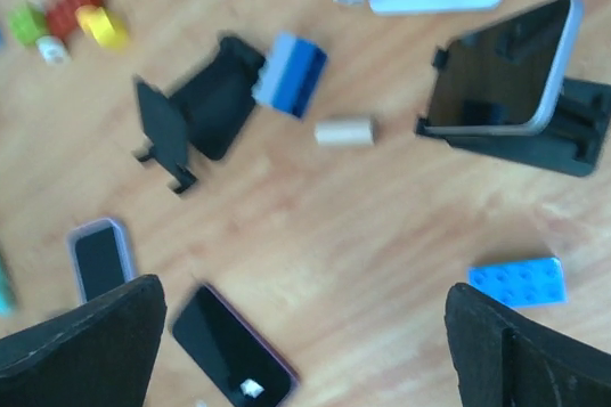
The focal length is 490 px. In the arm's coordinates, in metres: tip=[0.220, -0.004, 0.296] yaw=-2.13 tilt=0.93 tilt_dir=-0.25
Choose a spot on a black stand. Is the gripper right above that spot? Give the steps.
Black stand: pixel (563, 149)
Going straight down, the gripper lands at: (446, 244)
Offset right in the image ≈ 0.089 m
Offset up in the image ≈ 0.072 m
Image right, in the arm's axes = (cos(yaw), sin(yaw)) = (cos(-2.13), sin(-2.13)) = (-0.531, -0.848)
Image up, in the arm's axes = (-sin(yaw), cos(yaw)) = (0.848, -0.531)
Move = offset right × image right + offset up × image up = 0.089 × (-0.531, -0.848) + 0.072 × (0.848, -0.531) = (0.014, -0.114) m
New position = tip + move = (0.220, -0.004) + (0.014, -0.114) = (0.234, -0.118) m
Distance to move = √(0.014² + (-0.114)²) = 0.115 m
Lined up (within 0.02 m)? 0.115 ≥ 0.02, so no
